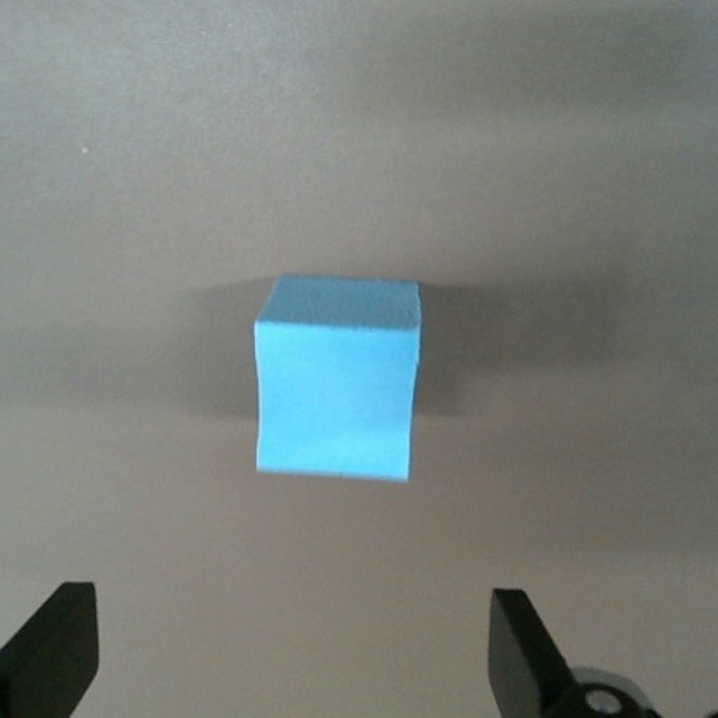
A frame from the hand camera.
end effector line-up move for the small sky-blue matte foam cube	right 10 millimetres, then up 68 millimetres
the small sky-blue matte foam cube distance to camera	233 millimetres
